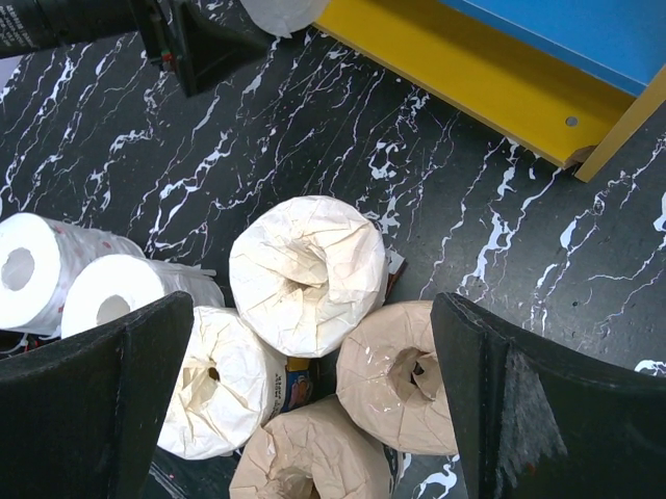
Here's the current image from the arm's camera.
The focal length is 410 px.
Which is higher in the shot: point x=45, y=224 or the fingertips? point x=45, y=224
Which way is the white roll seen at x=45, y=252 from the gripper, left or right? left
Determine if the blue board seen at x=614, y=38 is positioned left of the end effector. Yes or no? no
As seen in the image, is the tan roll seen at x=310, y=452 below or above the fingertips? below
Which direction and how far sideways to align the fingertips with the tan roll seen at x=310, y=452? 0.7 cm left
